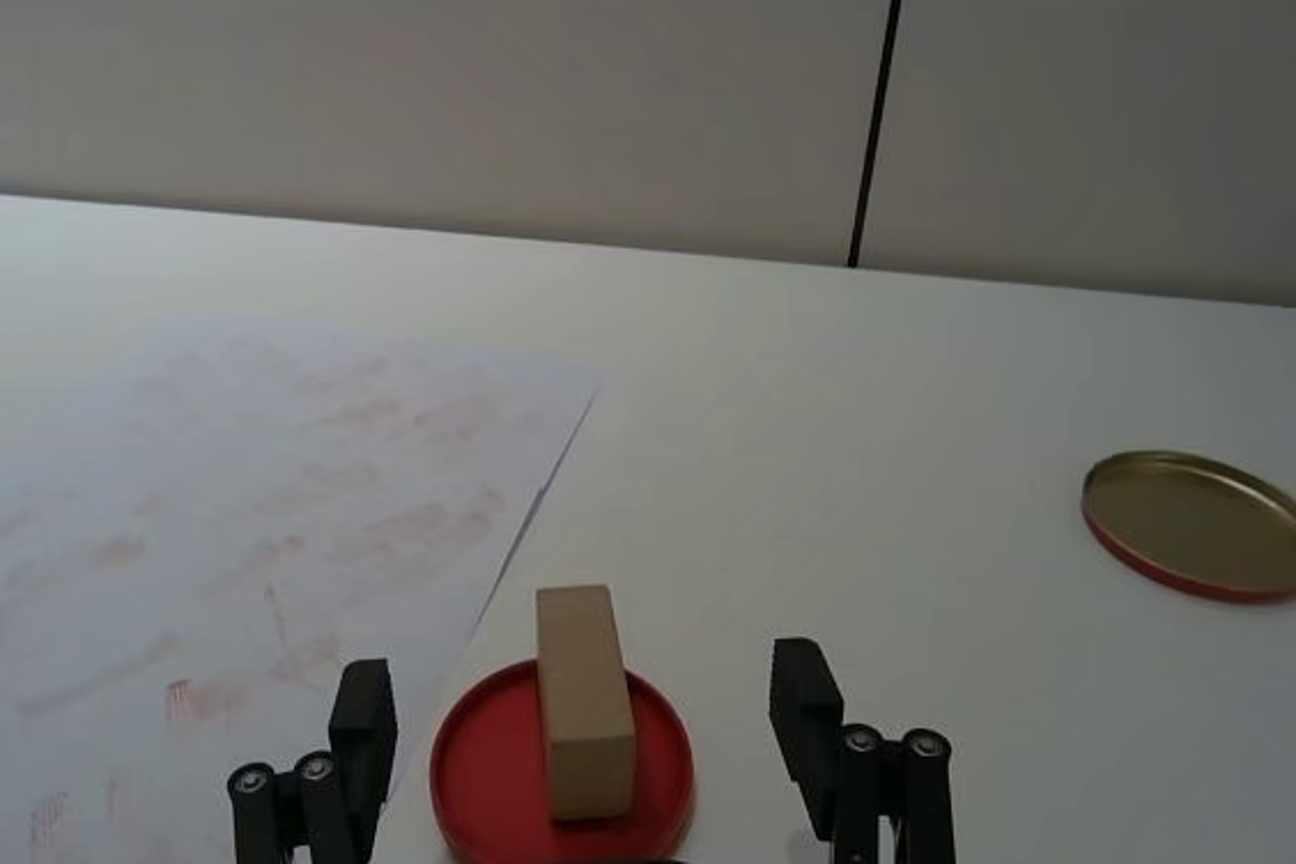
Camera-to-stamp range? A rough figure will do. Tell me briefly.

20 centimetres from the camera.

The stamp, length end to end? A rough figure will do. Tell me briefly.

Around 5 centimetres long.

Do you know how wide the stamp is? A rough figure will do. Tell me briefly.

Looks like 2 centimetres.

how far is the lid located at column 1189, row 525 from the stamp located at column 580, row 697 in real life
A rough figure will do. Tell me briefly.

About 21 centimetres.

